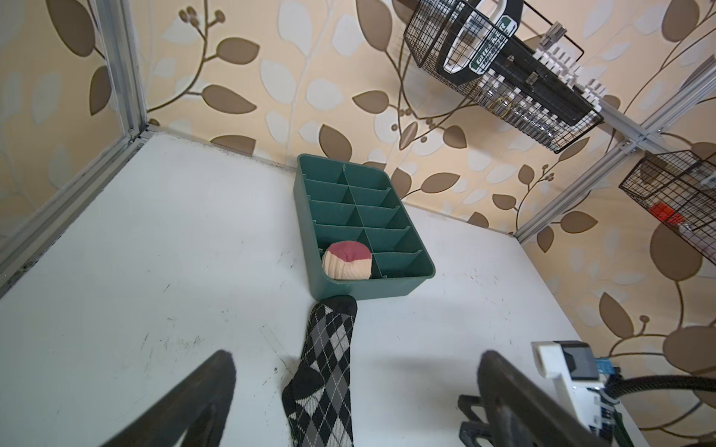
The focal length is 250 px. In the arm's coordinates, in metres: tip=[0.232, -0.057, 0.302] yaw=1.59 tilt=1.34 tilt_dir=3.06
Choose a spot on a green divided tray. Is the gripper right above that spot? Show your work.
Green divided tray: at (349, 205)
Spot straight below the gripper: below the image
Gap right in the image ≈ 0.076 m
Gap up in the image ≈ 0.384 m
Image right, in the arm's axes = (cos(yaw), sin(yaw)) = (cos(1.59), sin(1.59)) = (-0.019, 1.000)
Image up, in the arm's axes = (-sin(yaw), cos(yaw)) = (-1.000, -0.019)
Move = gap right * image right + gap up * image up = 0.076 * (-0.019, 1.000) + 0.384 * (-1.000, -0.019) = (-0.385, 0.069) m
New position = tip + move = (0.232, -0.057) + (-0.385, 0.069) = (-0.153, 0.012) m
Length of the move = sqrt((-0.385)^2 + 0.069^2) = 0.391 m
Lined up (within 0.02 m)? 0.391 >= 0.02, so no
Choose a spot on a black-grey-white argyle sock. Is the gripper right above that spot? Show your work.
Black-grey-white argyle sock: at (317, 395)
Spot straight below the gripper: below the image
Gap right in the image ≈ 0.066 m
Gap up in the image ≈ 0.075 m
Image right, in the arm's axes = (cos(yaw), sin(yaw)) = (cos(1.59), sin(1.59)) = (-0.019, 1.000)
Image up, in the arm's axes = (-sin(yaw), cos(yaw)) = (-1.000, -0.019)
Move = gap right * image right + gap up * image up = 0.066 * (-0.019, 1.000) + 0.075 * (-1.000, -0.019) = (-0.076, 0.065) m
New position = tip + move = (0.232, -0.057) + (-0.076, 0.065) = (0.156, 0.008) m
Length of the move = sqrt((-0.076)^2 + 0.065^2) = 0.100 m
Lined up (within 0.02 m)? 0.100 >= 0.02, so no
